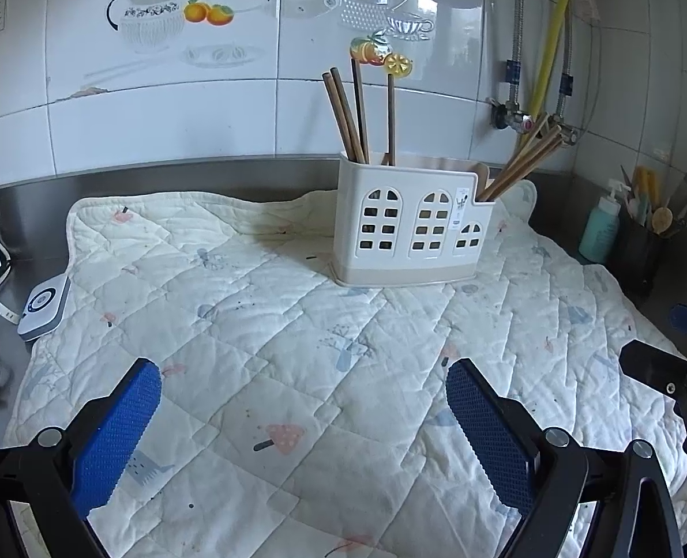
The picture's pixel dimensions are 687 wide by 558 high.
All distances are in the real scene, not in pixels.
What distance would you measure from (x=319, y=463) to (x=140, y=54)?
0.487 meters

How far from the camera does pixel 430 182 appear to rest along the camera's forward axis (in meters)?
0.356

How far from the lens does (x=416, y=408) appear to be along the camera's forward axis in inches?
10.48

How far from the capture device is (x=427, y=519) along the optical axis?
186 millimetres

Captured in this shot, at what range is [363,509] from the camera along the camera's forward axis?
0.627 ft

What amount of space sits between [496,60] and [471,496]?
0.609 meters

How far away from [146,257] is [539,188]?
0.697m

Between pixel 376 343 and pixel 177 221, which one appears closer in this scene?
pixel 376 343

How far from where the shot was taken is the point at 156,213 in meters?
0.415

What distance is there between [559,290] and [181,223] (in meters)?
0.529

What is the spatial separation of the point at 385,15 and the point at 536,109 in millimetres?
325

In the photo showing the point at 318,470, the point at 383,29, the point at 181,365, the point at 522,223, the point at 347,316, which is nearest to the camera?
the point at 318,470

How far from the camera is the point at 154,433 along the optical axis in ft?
0.696

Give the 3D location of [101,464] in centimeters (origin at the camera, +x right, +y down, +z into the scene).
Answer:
(-5.6, 4.6, 6.2)

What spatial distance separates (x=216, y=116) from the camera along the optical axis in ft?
1.349

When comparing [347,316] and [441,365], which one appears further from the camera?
[347,316]

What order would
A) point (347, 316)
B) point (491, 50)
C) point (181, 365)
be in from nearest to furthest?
1. point (181, 365)
2. point (347, 316)
3. point (491, 50)

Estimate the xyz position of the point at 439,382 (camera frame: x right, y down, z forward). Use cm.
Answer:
(8.5, 9.0, 29.3)

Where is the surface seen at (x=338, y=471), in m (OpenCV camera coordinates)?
(0.000, 0.130, 0.214)

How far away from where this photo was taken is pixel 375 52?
16.79 inches

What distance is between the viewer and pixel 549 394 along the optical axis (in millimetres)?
281

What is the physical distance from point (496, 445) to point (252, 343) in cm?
26.0

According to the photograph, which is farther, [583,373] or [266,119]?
[266,119]
